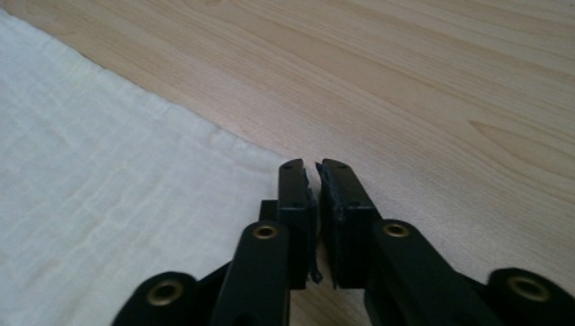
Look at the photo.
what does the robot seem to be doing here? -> It seems to be handling the fabric, possibly to grasp its edge or fold it.
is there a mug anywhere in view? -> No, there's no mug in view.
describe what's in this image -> A black two-fingered gripper is positioned at the edge of a white cloth lying on a light wood-grain surface.
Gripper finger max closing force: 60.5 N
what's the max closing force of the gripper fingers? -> The max closing force is 60.5 N.
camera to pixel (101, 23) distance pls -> approx. 7.1 inches
